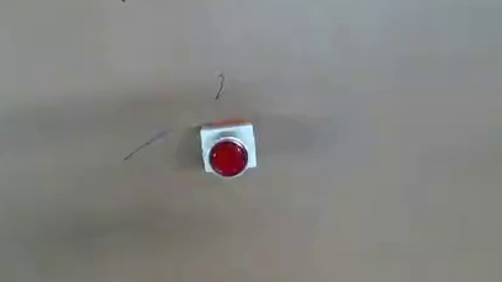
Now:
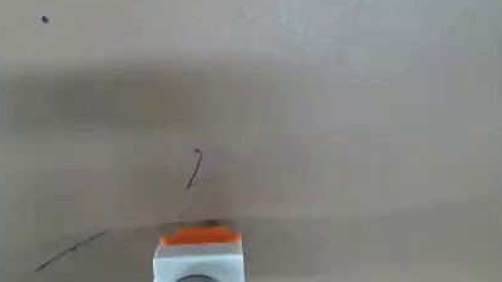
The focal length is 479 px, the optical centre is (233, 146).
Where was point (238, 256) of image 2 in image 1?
[249, 128]
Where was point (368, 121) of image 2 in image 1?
[326, 48]
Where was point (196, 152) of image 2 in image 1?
[220, 76]
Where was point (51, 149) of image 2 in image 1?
[129, 80]
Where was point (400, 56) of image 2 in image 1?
[342, 6]
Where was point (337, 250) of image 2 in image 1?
[313, 134]
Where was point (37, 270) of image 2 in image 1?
[124, 159]
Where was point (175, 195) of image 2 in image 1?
[208, 104]
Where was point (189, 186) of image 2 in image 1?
[217, 98]
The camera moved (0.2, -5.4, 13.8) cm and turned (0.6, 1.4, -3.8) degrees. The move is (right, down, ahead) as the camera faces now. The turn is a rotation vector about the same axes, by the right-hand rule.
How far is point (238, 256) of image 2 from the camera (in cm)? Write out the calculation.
Same point in image 1: (249, 128)
Lens distortion: small
Without the rotation = (249, 128) rotated by (-0.6, -1.4, 3.8) degrees = (238, 134)
Shift in y = 134 - 256 = -122 px
Pixels from centre = 134 - 146 = -12 px
Depth = (focal length · move down - pixels from centre · move ahead) / shift = (479 · (-5.4) - (-12) · 13.8) / (-122) = (-2586.6 - (-165.6)) / (-122) = -2421 / (-122) = 19.8 cm
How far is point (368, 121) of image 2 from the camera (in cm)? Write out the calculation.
Same point in image 1: (326, 48)
Lens distortion: small
Without the rotation = (326, 48) rotated by (-0.6, -1.4, 3.8) degrees = (320, 60)
Shift in y = 60 - 121 = -61 px
Pixels from centre = 60 - 146 = -86 px
Depth = (focal length · move down - pixels from centre · move ahead) / shift = (479 · (-5.4) - (-86) · 13.8) / (-61) = (-2586.6 - (-1186.8)) / (-61) = -1399.8 / (-61) = 22.9 cm
